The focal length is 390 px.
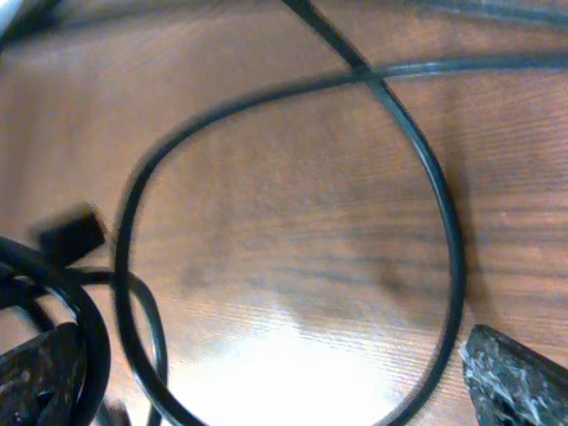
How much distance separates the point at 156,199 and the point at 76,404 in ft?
0.74

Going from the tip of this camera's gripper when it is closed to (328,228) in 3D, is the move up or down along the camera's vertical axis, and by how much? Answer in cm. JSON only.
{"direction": "up", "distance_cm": 2.6}

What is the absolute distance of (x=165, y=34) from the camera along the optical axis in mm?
299

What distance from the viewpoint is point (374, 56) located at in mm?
178

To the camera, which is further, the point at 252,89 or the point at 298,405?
the point at 252,89

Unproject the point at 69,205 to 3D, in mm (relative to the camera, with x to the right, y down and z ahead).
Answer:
(-246, -9, 432)

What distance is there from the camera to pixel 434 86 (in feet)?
0.52

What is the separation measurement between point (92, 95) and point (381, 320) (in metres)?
0.37

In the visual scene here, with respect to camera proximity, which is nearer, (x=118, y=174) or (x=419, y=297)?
(x=419, y=297)

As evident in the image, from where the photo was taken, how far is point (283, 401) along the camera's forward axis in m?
0.21

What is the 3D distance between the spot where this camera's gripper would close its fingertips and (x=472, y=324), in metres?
0.09

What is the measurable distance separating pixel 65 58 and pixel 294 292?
421 mm

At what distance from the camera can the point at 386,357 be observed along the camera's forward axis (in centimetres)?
17.2

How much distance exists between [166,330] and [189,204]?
0.335 ft

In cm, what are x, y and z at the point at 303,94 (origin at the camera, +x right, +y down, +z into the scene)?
(1.0, -6.4, 20.5)

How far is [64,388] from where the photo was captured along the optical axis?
0.09 metres

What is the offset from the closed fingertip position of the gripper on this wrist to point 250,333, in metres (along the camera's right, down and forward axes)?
(-0.018, 0.038, 0.136)

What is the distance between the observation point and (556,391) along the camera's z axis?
2.63 inches

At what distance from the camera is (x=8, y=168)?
24.22 inches

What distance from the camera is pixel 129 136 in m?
0.34

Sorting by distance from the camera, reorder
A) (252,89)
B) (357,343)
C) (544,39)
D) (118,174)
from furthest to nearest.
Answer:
(118,174) → (252,89) → (357,343) → (544,39)

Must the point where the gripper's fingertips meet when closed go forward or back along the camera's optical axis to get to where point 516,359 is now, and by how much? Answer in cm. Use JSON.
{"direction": "back", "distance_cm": 1.8}

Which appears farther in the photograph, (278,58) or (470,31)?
(278,58)

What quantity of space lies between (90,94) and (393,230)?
14.18 inches

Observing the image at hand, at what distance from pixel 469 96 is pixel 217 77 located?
163 mm

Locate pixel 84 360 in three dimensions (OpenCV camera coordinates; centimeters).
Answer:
(-5.0, 3.7, 9.5)

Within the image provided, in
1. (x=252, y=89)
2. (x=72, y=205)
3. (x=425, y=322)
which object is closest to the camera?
(x=425, y=322)
